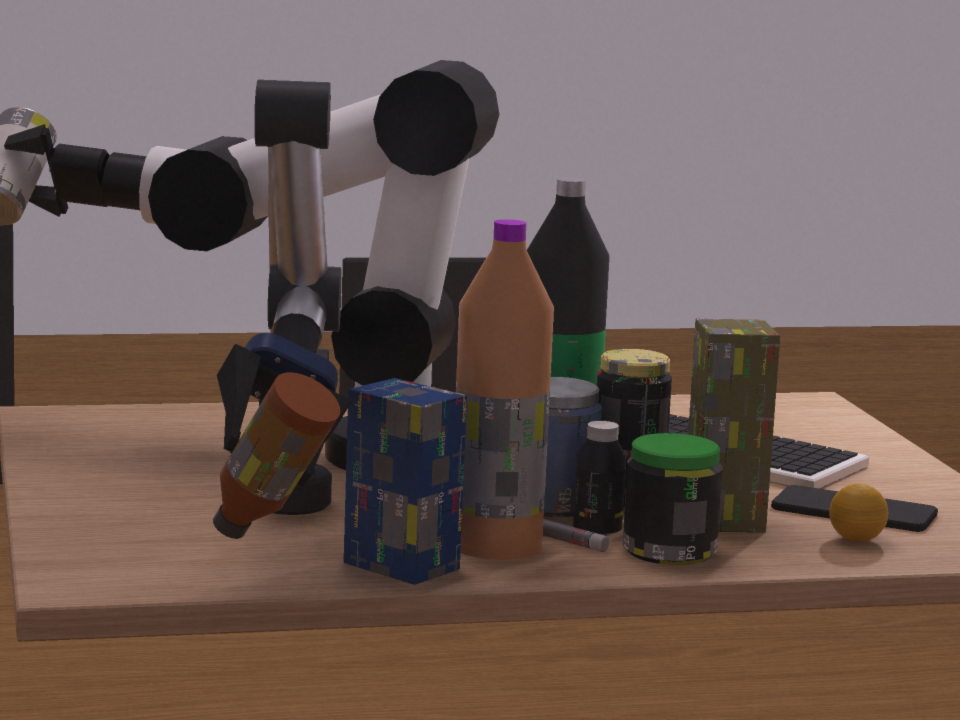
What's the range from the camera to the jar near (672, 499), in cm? 208 cm
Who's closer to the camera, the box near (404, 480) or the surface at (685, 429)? the box near (404, 480)
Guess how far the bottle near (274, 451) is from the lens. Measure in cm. 182 cm
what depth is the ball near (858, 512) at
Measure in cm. 216 cm
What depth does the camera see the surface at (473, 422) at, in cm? 207 cm
